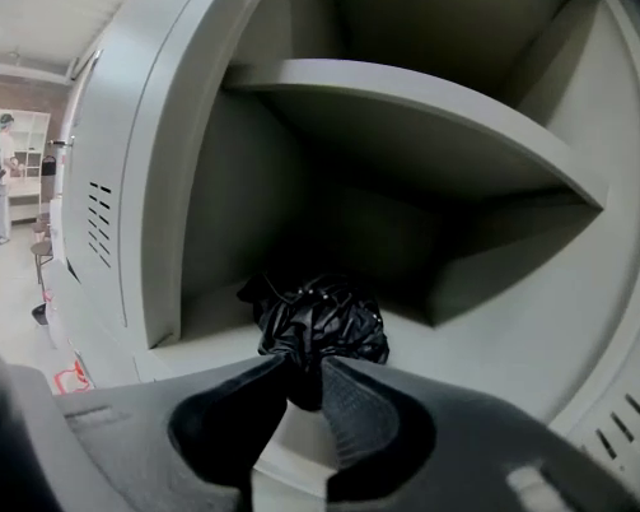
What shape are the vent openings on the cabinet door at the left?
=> They are short, narrow slots arranged in rows.
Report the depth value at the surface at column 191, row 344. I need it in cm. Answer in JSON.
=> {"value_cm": 12.4}
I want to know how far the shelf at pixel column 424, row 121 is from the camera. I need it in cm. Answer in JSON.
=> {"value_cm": 9.9}
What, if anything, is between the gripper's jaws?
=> The jaws are at a crumpled, shiny black item that looks like a bunched-up bag or folded fabric.
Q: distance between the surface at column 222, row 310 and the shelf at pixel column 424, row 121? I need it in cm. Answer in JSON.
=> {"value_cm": 22.3}
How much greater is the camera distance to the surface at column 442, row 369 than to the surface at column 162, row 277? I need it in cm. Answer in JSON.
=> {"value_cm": 10.0}
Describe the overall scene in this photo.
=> A gripper reaches into an open, light grey cabinet with a shelf, where a crumpled black item sits at the tips of its jaws. The cabinet's open door has rows of vent slots. To the left, a bright room is visible with a person in light clothing, stools and white shelving.
